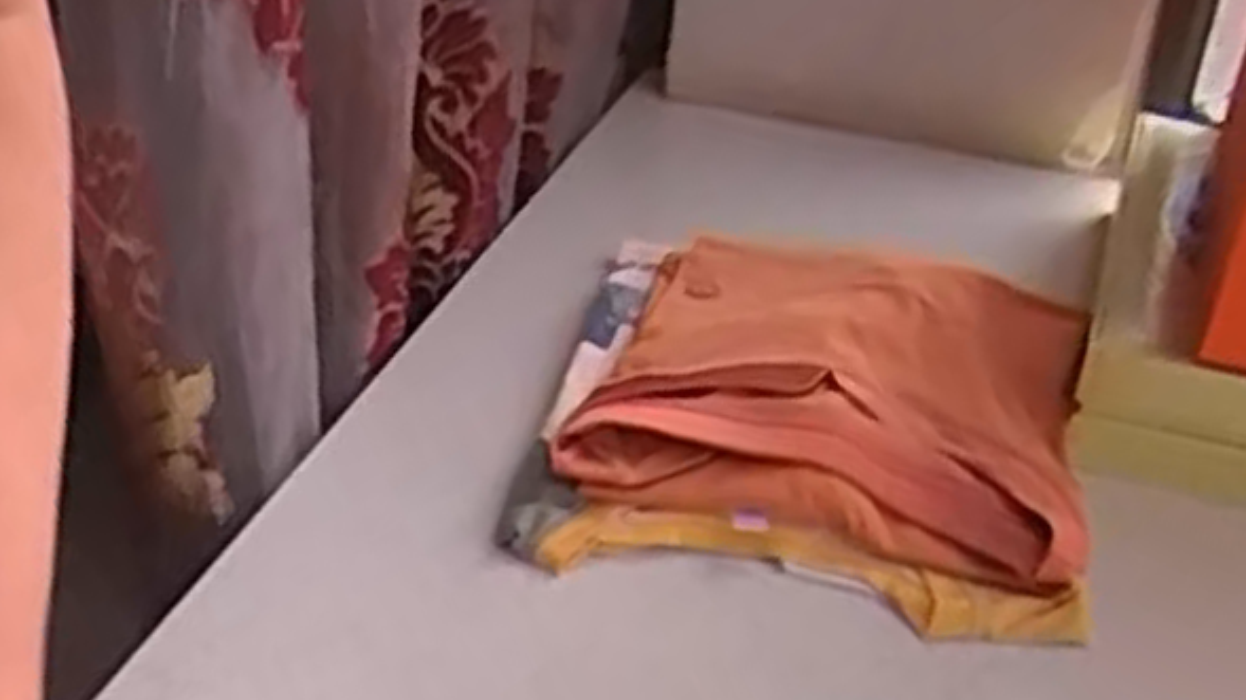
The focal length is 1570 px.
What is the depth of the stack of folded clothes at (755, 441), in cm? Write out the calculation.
Endpoints: (504, 503), (1087, 606)
Actual size ≈ 29.0 cm
Apparent size = sqrt((1087 - 504)^2 + (606 - 503)^2) = 592 px
Depth = focal length * actual size / apparent size = 1570 * 29.0 / 592 = 76.9 cm
